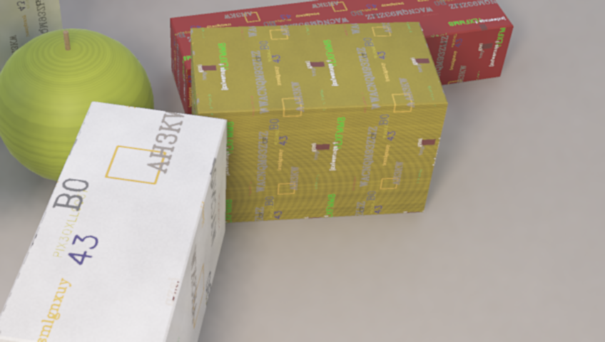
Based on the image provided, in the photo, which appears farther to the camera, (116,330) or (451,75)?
(451,75)

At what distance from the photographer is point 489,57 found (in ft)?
1.907

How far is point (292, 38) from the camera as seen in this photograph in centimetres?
48.6

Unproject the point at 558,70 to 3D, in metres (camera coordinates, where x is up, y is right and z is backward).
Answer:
(0.061, 0.156, -0.604)

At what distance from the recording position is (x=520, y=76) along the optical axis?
59.8cm

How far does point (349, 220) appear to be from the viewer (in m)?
0.506

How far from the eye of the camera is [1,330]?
1.161 feet

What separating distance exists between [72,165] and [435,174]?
0.206 meters

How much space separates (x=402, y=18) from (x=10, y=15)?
0.215 meters

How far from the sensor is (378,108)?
456 millimetres

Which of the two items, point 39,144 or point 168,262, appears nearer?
point 168,262

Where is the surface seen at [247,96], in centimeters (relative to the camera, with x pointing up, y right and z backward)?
(3.4, -2.5, -45.3)

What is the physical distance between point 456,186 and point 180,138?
0.169 m

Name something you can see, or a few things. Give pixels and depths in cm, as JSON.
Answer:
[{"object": "box", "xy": [321, 117], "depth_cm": 45.5}]

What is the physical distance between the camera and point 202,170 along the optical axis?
41.7 cm

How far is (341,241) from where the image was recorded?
495 mm

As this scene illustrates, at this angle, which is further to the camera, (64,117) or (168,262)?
(64,117)

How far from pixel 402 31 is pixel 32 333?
240 millimetres
